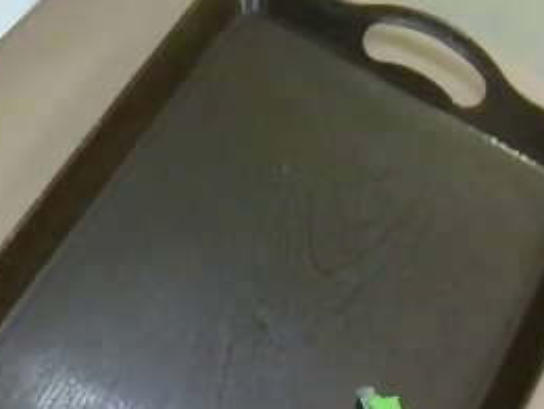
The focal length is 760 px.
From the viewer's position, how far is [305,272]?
0.42 metres

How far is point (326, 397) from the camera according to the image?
1.311ft

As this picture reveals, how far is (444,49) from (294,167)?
0.422ft

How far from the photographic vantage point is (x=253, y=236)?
43.1cm

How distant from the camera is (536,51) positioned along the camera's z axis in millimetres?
1631

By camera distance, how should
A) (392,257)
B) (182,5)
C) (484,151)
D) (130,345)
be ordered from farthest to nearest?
(182,5)
(484,151)
(392,257)
(130,345)

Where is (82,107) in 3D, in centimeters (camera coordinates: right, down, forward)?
(-11.9, -6.2, 46.4)

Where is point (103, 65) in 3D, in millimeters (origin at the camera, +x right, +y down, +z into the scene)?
(-109, -91, 476)

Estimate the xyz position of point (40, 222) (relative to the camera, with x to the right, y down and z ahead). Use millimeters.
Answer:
(-129, 10, 407)

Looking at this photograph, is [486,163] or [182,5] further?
[182,5]

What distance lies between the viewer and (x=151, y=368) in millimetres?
399

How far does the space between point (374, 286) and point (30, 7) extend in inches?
11.70

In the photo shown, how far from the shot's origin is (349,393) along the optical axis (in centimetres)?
40.1

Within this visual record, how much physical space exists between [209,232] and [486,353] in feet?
0.57

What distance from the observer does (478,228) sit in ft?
1.45

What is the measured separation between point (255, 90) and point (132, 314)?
158 mm

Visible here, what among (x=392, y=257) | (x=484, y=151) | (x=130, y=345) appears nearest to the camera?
(x=130, y=345)

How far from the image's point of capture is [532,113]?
451 millimetres

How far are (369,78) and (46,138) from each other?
0.683ft

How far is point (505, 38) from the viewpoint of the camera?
1.64 meters

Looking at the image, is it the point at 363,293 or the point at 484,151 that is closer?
the point at 363,293

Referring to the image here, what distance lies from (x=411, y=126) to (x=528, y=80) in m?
0.10

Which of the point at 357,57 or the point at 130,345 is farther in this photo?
the point at 357,57
